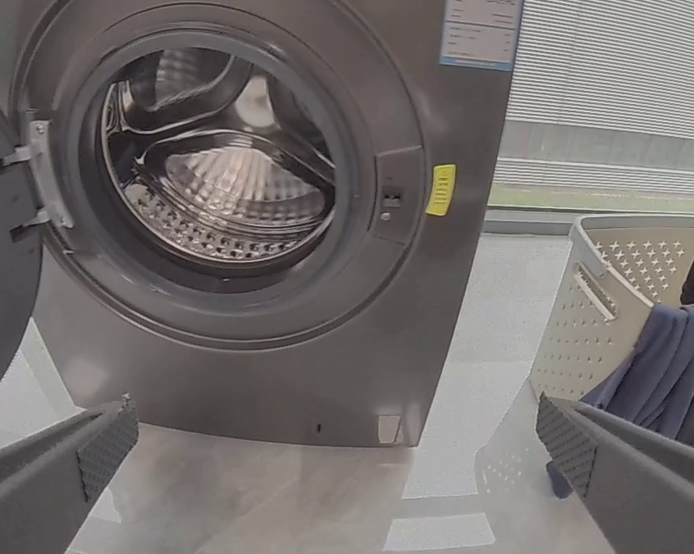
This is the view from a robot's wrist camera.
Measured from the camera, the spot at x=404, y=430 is 659 mm away.
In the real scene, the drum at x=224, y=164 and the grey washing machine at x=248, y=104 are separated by 129 mm, point to point.
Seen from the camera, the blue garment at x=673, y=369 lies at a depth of 478 mm.
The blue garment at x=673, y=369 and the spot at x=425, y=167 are 427 mm apart.
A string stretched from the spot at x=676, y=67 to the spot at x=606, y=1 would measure 357 mm.
